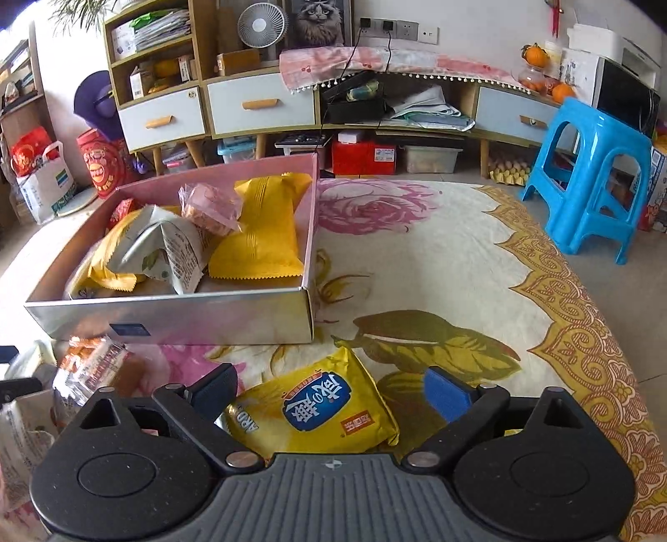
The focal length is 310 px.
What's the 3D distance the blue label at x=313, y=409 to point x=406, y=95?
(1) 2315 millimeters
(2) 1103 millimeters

2

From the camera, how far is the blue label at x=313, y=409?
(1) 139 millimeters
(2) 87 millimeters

1

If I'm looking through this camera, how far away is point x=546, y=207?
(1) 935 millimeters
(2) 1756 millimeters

1

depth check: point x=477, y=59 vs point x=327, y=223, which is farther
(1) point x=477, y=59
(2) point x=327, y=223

1

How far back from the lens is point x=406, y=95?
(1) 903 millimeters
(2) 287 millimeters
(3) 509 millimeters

1

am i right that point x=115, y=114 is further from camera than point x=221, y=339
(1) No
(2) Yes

2

